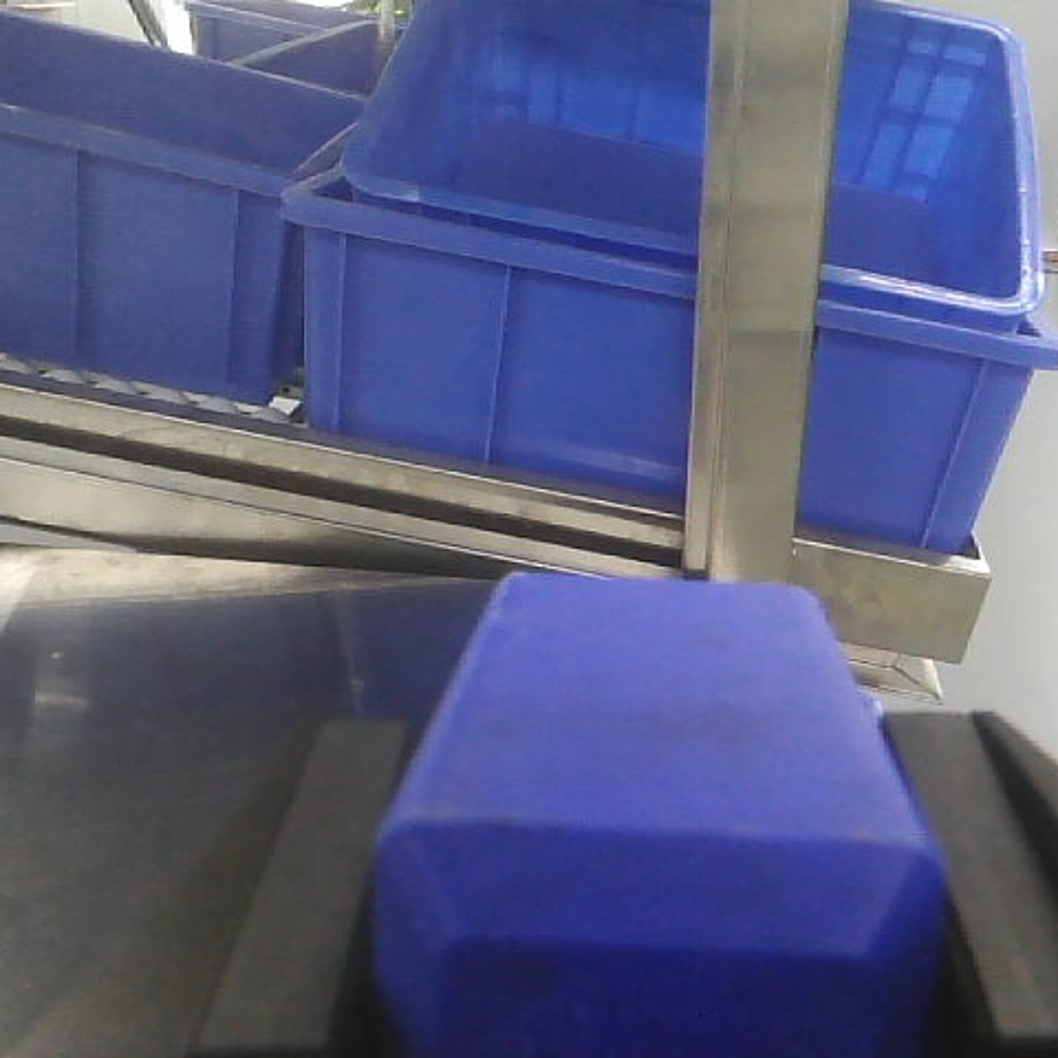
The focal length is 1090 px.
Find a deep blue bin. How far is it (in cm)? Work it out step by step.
Position in the image: (657, 849)
Endpoints: (386, 816), (918, 816)
Span in the image = 918 - 386 = 532 px
Physical span: about 3.9 cm
Depth = focal length * physical span / span in the image = 1090 * 3.9 / 532 = 8.0 cm
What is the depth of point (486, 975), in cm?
7.5
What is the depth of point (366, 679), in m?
0.538
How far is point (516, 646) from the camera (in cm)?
10.8
